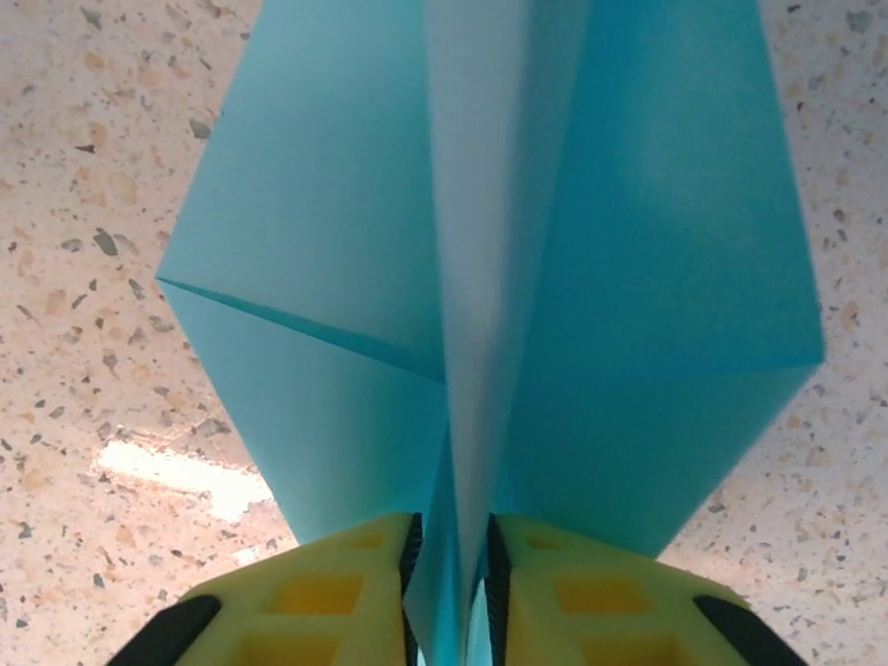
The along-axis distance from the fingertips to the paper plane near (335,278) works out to 2.2 cm.
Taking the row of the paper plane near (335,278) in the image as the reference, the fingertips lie below it.
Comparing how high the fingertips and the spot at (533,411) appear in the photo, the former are lower.
